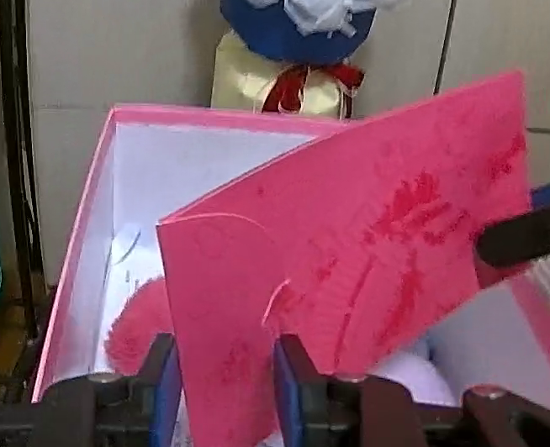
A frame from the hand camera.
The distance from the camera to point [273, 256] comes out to 0.161 m.
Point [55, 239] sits 1.128 m from the camera.
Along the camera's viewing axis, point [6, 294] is 1.158 m out.
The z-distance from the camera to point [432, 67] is 1.056 m.
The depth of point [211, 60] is 0.986 m.
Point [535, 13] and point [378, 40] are 0.311 m apart.
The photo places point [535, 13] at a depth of 1.027 m.
